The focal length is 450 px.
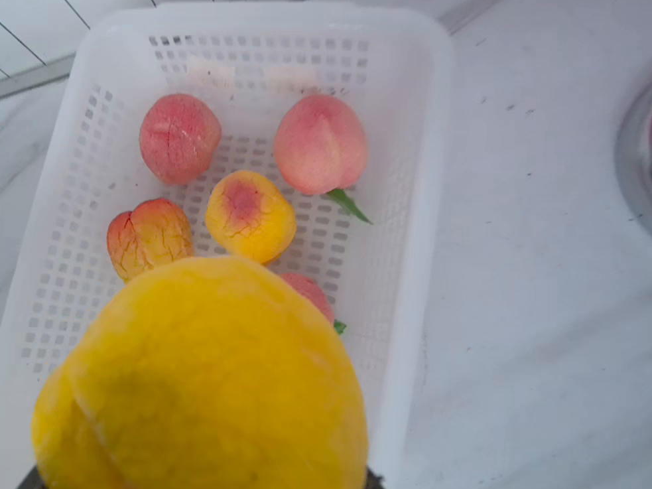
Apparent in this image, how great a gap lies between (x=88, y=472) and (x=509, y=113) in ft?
1.27

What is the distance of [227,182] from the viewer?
331 millimetres

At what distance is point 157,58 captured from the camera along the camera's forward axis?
1.089 ft

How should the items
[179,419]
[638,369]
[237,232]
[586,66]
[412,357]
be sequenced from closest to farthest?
[179,419] → [412,357] → [237,232] → [638,369] → [586,66]

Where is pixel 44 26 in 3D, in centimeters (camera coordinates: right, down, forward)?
(-28.1, -20.7, 38.7)

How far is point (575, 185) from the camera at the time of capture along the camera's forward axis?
0.38 meters

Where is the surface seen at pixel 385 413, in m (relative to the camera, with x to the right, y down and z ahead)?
(0.027, 0.083, 0.256)

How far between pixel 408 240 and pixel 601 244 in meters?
0.17

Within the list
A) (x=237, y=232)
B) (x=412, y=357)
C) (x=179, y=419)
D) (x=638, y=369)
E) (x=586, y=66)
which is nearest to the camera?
(x=179, y=419)

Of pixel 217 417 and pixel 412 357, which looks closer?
pixel 217 417

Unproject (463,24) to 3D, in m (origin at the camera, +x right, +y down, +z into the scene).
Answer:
(0.104, -0.168, 0.405)

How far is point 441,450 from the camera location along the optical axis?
34.6 cm

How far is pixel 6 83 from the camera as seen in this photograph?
1.440ft

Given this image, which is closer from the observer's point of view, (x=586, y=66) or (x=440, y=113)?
(x=440, y=113)

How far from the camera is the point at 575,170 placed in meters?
0.38

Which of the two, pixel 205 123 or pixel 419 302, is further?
pixel 205 123

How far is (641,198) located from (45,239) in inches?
16.22

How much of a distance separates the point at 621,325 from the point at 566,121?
137 mm

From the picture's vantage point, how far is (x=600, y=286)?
36.2 cm

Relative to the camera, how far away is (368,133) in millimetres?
352

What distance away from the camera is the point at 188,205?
38.8 cm

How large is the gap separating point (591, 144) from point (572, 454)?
19.7cm

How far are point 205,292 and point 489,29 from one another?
0.39 metres
